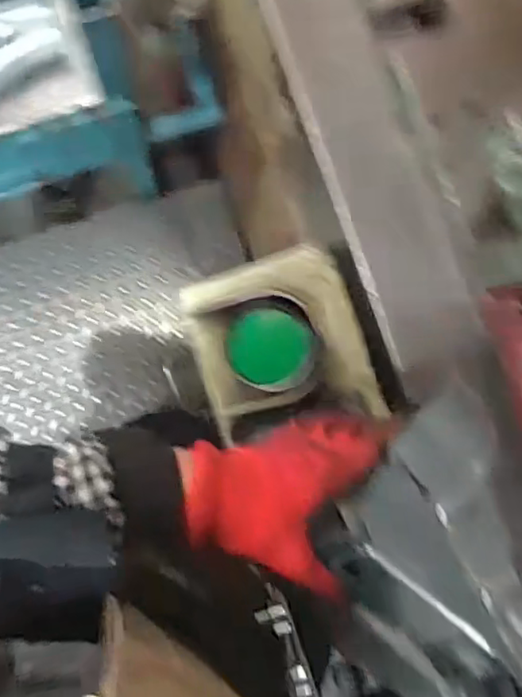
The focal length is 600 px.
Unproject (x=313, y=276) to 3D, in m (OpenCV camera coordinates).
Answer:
(0.041, -0.064, 0.516)

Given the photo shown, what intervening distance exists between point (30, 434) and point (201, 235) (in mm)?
547

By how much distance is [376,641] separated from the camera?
1.334ft

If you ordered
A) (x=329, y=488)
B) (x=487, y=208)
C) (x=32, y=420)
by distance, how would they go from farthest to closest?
(x=32, y=420), (x=487, y=208), (x=329, y=488)

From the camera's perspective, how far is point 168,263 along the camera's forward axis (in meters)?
1.253

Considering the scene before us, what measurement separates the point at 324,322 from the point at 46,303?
0.852m

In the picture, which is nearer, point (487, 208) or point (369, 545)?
point (369, 545)

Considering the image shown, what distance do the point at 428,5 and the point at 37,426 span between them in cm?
104.1

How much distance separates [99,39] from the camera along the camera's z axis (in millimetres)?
811

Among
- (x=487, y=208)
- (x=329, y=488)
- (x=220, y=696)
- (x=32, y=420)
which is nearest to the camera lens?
(x=220, y=696)

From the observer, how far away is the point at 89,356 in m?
1.225

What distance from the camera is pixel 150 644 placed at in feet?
0.872

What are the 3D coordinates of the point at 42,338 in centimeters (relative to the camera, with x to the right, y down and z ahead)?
(-45.7, -2.4, 119.5)

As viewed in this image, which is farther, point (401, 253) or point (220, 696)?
point (401, 253)

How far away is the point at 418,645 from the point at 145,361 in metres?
0.925

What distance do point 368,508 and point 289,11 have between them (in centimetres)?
41.0

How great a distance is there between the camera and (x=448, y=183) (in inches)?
19.47

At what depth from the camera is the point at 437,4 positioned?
48.0cm

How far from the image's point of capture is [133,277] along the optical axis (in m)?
1.248

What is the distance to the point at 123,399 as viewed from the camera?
1235 mm

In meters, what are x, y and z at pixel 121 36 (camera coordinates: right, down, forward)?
(-0.209, -0.465, 0.829)

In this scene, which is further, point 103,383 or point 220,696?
point 103,383

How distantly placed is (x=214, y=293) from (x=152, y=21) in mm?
545
